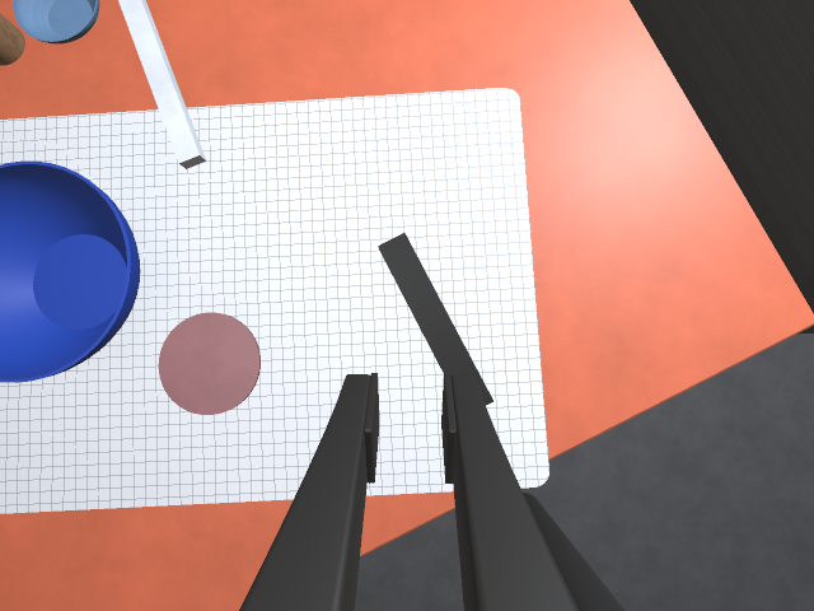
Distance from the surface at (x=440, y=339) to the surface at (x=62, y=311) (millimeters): 357mm
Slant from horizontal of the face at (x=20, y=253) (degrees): 47°
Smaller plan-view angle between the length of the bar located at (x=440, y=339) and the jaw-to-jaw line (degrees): 62°
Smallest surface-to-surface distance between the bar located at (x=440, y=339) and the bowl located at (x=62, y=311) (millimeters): 202mm
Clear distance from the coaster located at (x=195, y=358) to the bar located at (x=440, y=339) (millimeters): 143mm
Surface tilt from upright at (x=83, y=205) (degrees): 37°
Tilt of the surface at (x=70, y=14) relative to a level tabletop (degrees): 0°
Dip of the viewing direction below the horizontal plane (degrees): 85°
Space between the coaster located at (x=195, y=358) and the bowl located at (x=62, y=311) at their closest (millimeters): 39mm
